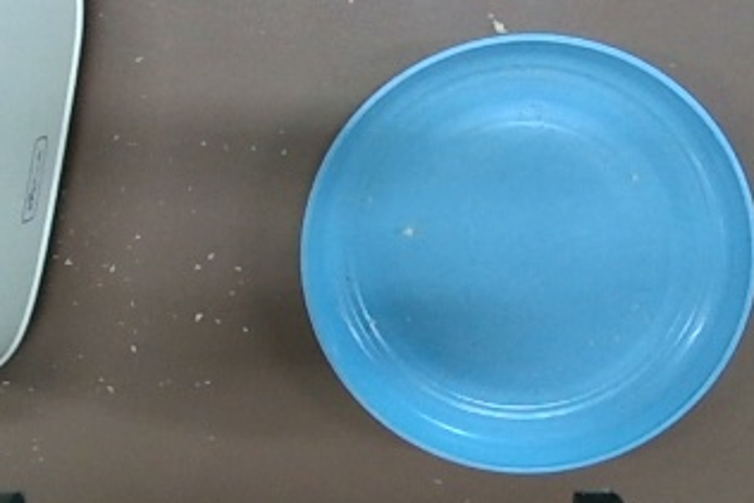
Input: Judging by the image, how wide do you think the blue plate at 530,234 is?
Output: It measures about 0.197 m.
Input: For this image, determine the depth of the blue plate at 530,234.
Output: 0.422 m or so.
